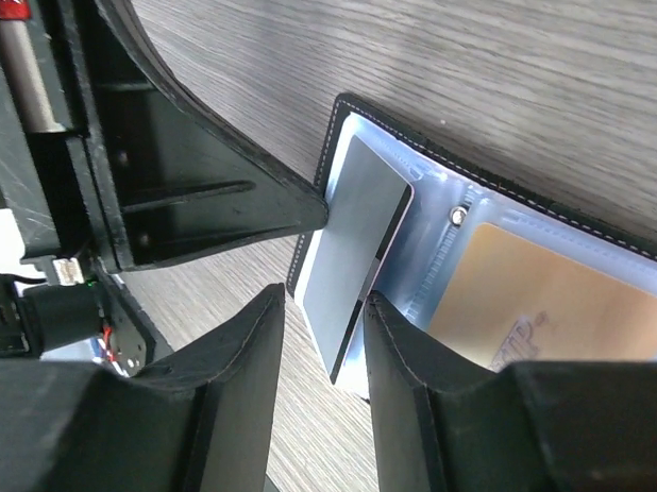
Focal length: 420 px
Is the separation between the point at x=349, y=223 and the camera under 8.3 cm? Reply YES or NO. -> NO
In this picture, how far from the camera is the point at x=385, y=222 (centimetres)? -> 15.0 cm
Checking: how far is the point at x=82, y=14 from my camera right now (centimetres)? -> 11.8 cm
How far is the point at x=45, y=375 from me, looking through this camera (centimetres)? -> 3.4 cm
